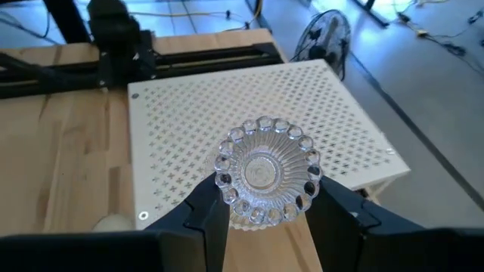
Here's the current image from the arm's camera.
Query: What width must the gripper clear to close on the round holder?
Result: around 3.8 cm
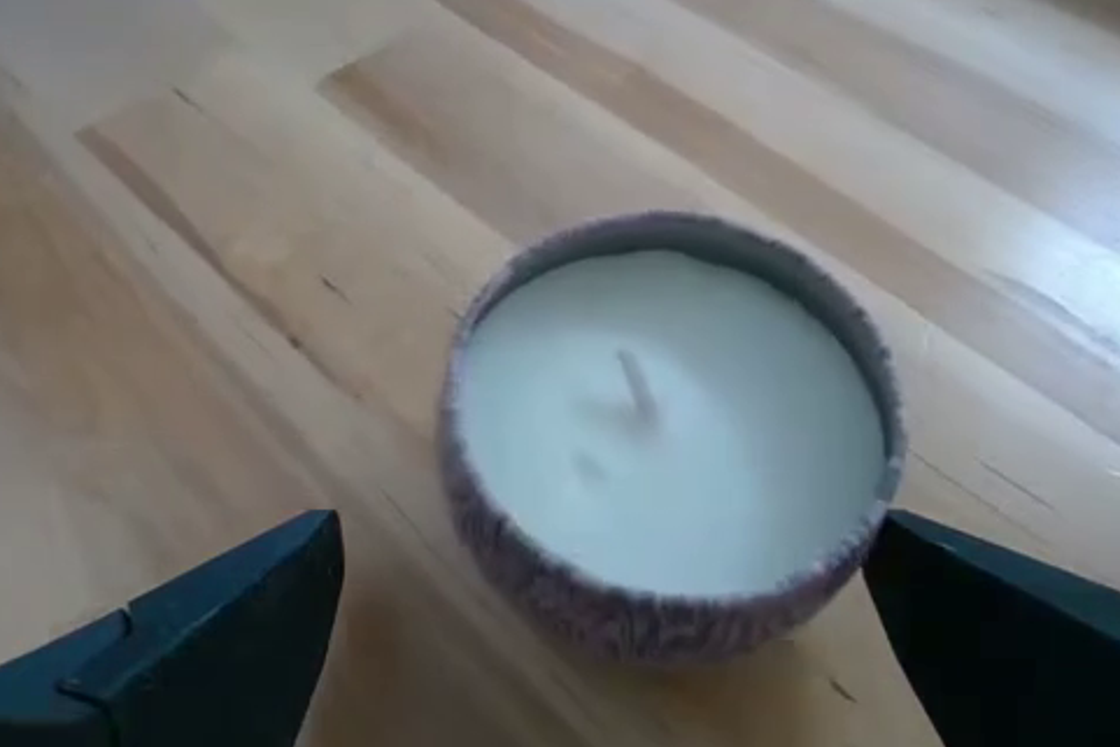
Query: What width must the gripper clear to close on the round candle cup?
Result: around 5.8 cm
